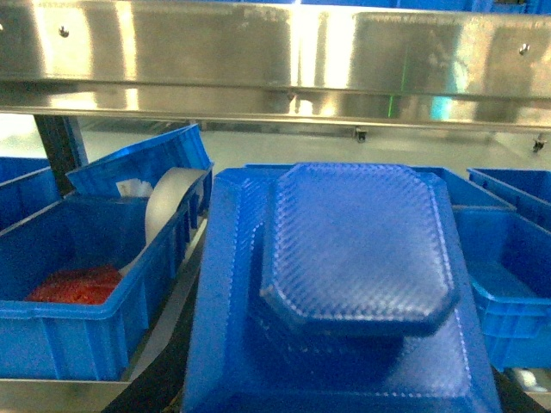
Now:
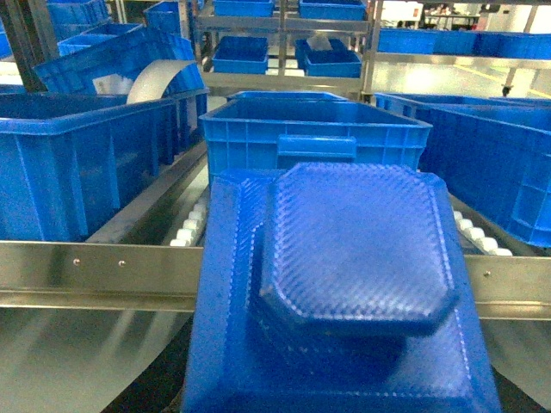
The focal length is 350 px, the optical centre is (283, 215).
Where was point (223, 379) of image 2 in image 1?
on the gripper
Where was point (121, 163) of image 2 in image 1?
[149, 291]
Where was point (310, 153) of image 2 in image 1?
hidden
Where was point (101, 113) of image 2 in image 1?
[137, 271]
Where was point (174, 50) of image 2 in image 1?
[184, 146]
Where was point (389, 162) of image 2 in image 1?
hidden
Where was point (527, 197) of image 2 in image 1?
hidden
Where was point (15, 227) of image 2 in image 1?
[76, 369]
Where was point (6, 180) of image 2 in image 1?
[72, 341]
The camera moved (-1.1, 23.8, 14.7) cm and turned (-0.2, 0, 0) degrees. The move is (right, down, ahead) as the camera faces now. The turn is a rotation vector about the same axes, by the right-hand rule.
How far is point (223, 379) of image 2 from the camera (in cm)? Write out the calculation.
In image 1: it moves with the camera, so can't triangulate
Estimated depth ≈ 6.5 cm
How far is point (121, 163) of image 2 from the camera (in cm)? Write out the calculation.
In image 1: (149, 291)
Lens distortion: small
Corrected for the turn = (149, 291) rotated by (0.2, 0, 0) degrees = (149, 290)
Disparity in y = 290 - 163 = 127 px
Pixels from centre = 290 - 215 = 75 px
Depth = (focal length * move down - pixels from centre * move ahead) / disparity = (350 * 23.8 - 75 * 14.7) / 127 = (8330 - 1102.5) / 127 = 7227.5 / 127 = 56.9 cm
